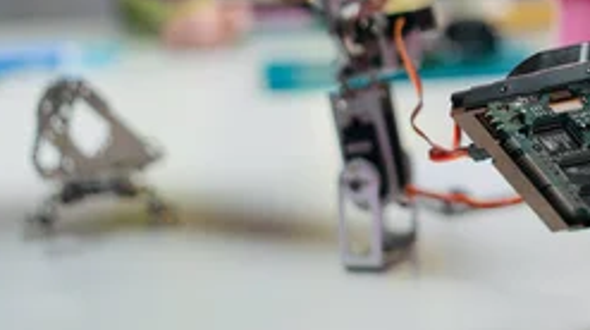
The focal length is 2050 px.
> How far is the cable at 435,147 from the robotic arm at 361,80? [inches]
4.4 in
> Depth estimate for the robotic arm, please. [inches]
43.4 in
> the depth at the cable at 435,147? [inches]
39.5 in
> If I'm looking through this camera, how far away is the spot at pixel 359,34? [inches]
43.2 in
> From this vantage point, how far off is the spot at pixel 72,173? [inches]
47.3 in
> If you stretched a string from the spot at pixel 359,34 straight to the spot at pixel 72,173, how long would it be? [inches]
8.8 in
